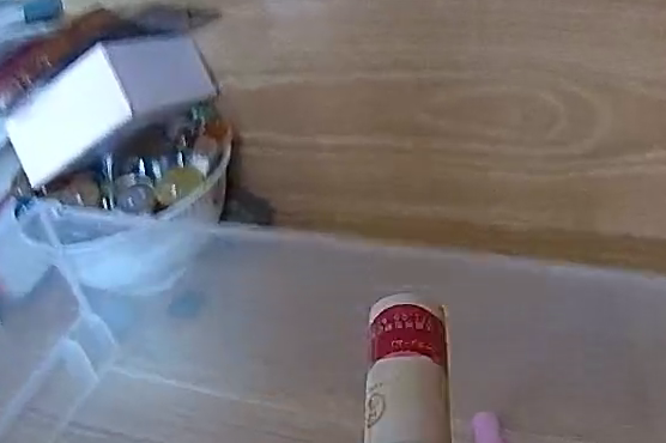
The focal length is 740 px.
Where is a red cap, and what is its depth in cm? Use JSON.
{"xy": [409, 333], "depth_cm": 14.0}
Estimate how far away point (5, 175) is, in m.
0.318
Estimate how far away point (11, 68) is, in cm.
30.0
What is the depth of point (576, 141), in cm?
30.8
